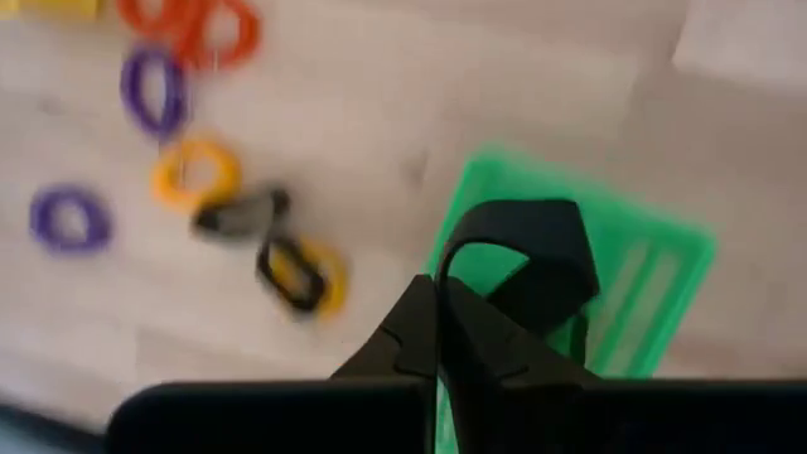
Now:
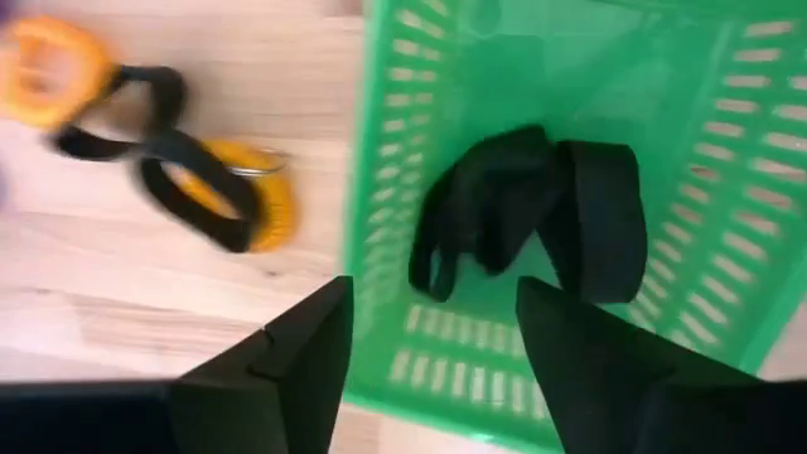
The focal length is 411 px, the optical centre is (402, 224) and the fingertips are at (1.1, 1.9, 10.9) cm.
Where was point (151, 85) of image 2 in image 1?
[271, 199]
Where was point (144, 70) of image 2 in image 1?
[265, 188]
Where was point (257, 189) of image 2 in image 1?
[325, 275]
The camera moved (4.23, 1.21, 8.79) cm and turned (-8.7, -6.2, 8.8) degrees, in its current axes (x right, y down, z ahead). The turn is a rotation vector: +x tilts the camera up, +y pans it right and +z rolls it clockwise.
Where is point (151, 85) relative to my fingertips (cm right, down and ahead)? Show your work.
Match in image 1: (271, 199)
Lens distortion: small
Corrected for the turn = (271, 199) rotated by (8.7, 6.2, -8.8) degrees = (310, 154)
Parallax in x = 310 − 151 = 159 px
Pixels from centre = 310 − 402 = -92 px
Depth = (focal length × move right − pixels from centre × move ahead) / parallax = (411 × 4.23 − (-92) × 8.79) / 159 = (1738.53 − (-808.68)) / 159 = 2547.21 / 159 = 16.0 cm
Right of the camera ≈ -9.9 cm
Down from the camera ≈ -5.5 cm
Offset = (right, down, depth) − fingertips = (-9.9, -5.5, 16.0) − (1.1, 1.9, 10.9) = (-11.0, -7.4, 5.1) cm
Between the fingers? no
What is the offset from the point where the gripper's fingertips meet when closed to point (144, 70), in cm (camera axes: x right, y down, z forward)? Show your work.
Match in image 1: (265, 188)
Lens distortion: small
Corrected for the turn = (265, 188) rotated by (8.7, 6.2, -8.8) degrees = (302, 144)
Parallax in x = 302 − 144 = 158 px
Pixels from centre = 302 − 402 = -100 px
Depth = (focal length × move right − pixels from centre × move ahead) / parallax = (411 × 4.23 − (-100) × 8.79) / 158 = (1738.53 − (-879)) / 158 = 2617.53 / 158 = 16.6 cm
Right of the camera ≈ -10.6 cm
Down from the camera ≈ -6.3 cm
Offset = (right, down, depth) − fingertips = (-10.6, -6.3, 16.6) − (1.1, 1.9, 10.9) = (-11.7, -8.2, 5.7) cm
Between the fingers? no
